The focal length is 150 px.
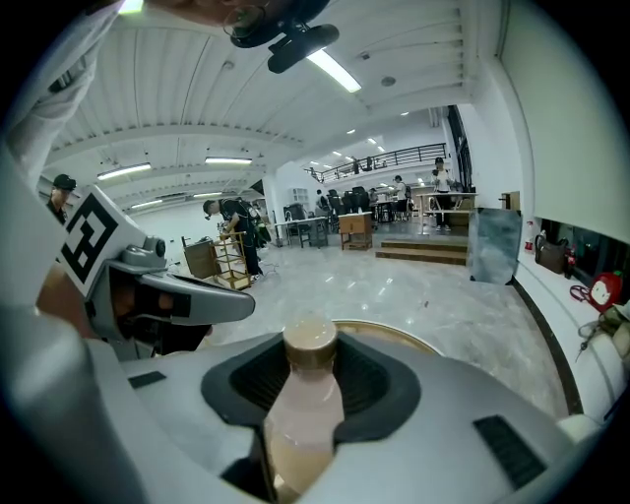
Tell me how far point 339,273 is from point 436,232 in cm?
219.0

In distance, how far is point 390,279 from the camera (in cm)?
162.3

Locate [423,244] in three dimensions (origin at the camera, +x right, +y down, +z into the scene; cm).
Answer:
(180.0, -19.6, 212.6)

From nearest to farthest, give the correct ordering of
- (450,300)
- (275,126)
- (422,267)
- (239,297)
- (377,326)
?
(239,297) → (377,326) → (450,300) → (422,267) → (275,126)

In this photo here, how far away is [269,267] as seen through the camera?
109.12 inches

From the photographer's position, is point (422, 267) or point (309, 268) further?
point (309, 268)

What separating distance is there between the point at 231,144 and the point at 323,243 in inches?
130.26

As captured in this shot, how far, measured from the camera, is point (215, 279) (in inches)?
82.35

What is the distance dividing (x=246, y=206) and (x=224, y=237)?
0.559 metres

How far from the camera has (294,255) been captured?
11.083ft

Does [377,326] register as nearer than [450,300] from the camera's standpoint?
Yes

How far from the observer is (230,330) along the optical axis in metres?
1.117

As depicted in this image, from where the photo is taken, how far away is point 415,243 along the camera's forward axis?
2.208 m

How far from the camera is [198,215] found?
4352 mm

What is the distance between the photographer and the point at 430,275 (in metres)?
1.509

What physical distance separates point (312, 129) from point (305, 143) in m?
0.555

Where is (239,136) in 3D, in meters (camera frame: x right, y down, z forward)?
(-1.437, -2.310, 2.214)
